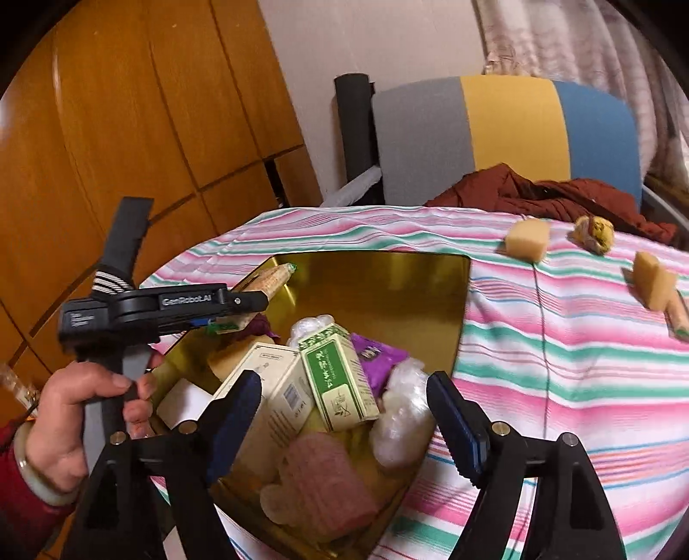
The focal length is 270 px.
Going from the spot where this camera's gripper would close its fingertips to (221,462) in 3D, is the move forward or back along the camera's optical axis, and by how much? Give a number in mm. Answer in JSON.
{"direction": "back", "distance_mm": 62}

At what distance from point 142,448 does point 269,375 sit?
0.391ft

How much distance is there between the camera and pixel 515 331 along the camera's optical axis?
0.206m

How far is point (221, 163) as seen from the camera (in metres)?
0.851

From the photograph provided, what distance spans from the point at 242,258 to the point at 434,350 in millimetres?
458

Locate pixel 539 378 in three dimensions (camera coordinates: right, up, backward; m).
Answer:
(0.158, -0.061, -0.163)

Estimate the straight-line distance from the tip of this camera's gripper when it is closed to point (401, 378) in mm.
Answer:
56

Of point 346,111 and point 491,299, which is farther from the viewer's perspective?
point 346,111

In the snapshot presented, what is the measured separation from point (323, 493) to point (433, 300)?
8.58 inches

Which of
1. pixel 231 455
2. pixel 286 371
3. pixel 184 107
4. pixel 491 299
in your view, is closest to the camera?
pixel 231 455

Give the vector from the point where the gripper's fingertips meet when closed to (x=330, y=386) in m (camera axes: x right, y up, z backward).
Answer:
(-0.009, -0.018, -0.038)

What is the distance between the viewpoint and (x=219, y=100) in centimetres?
75.3

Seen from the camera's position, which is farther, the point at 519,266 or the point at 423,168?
the point at 423,168

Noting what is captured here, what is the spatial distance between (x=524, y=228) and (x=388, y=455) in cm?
30.8

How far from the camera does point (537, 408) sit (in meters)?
0.146

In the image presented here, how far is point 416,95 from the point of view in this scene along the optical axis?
2.465 feet

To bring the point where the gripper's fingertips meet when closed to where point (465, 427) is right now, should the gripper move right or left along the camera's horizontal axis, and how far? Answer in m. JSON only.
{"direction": "right", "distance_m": 0.040}

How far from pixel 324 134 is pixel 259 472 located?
4.847 ft

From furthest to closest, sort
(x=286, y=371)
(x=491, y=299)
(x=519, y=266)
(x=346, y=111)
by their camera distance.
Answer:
(x=346, y=111), (x=519, y=266), (x=491, y=299), (x=286, y=371)

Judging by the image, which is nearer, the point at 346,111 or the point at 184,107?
the point at 184,107

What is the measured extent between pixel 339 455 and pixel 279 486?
0.044 meters

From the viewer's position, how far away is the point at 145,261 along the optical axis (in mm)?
652

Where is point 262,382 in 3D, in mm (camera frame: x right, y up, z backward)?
(-55, -55, -172)

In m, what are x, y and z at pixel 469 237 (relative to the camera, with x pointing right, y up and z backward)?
(0.187, 0.095, -0.352)

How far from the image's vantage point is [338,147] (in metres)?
1.243

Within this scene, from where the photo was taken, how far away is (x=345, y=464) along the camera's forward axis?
0.135 m

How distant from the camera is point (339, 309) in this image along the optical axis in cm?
31.0
